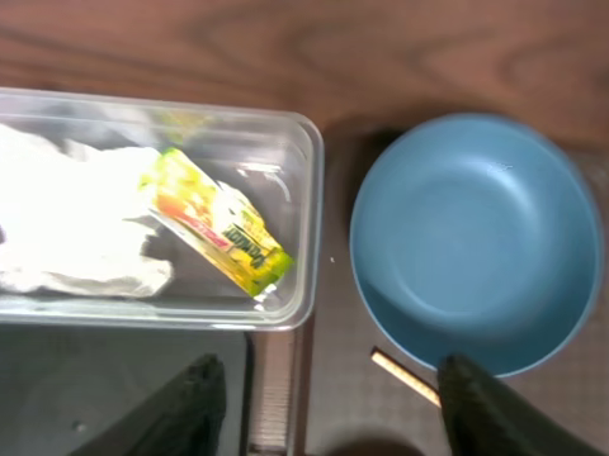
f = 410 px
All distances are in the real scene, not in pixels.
Distance from the spot at pixel (188,28) to the spot at pixel (530,63)? Reply in plain English. Best guess: 32.2 cm.
Estimate depth: the spot at pixel (543,397). Reply in plain English. 34.3 cm, roughly.
Quick one: depth of the spot at pixel (183,389)? Reply in plain English. Looks like 7.5 cm.
What's nearer the camera in this picture, the spot at pixel (416,136) or the spot at pixel (188,28)? Reply in plain English. The spot at pixel (416,136), I think.
What's the depth to the spot at pixel (530,63)? Reply in plain English. Roughly 38.3 cm.
If I drew a straight line from the spot at pixel (183,389) to the spot at pixel (65,412), how long would it be? Reply in plain English. About 31.8 cm, straight-line.
How far are the spot at pixel (416,136) and the spot at pixel (543,397) from each other? Reply in plain English. My estimate is 25.1 cm.
